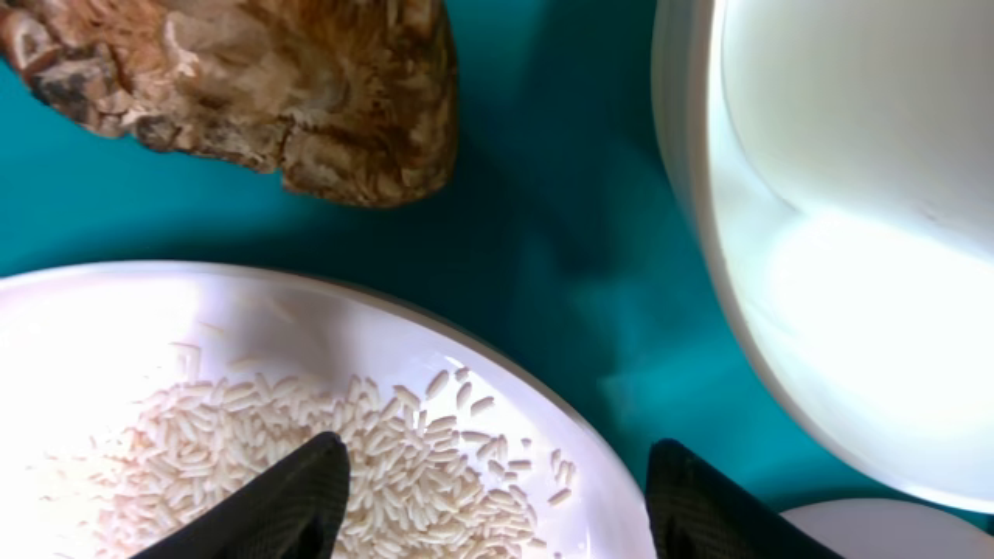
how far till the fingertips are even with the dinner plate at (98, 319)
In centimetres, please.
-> 0.9 cm
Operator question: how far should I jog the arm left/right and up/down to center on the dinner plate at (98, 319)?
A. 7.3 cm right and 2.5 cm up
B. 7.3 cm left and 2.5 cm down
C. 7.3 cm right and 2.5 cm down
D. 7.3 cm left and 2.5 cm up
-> D. 7.3 cm left and 2.5 cm up
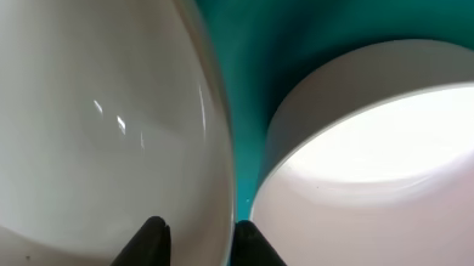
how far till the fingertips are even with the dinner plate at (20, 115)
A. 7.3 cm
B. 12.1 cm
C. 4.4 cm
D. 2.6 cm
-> C. 4.4 cm
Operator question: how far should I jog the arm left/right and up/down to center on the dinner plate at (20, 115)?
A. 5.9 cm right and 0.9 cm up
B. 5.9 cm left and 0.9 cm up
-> B. 5.9 cm left and 0.9 cm up
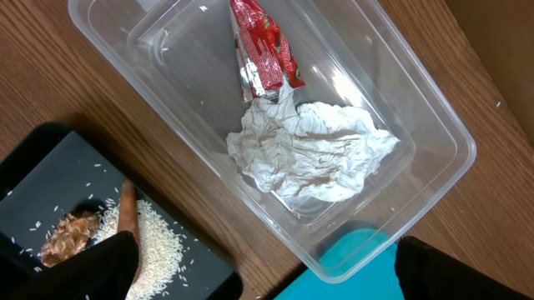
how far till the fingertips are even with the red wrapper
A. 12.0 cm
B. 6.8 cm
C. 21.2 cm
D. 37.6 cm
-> C. 21.2 cm
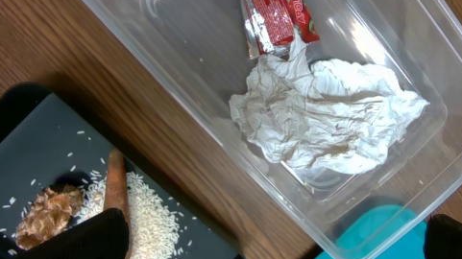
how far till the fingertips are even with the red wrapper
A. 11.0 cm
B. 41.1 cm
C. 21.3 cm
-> C. 21.3 cm
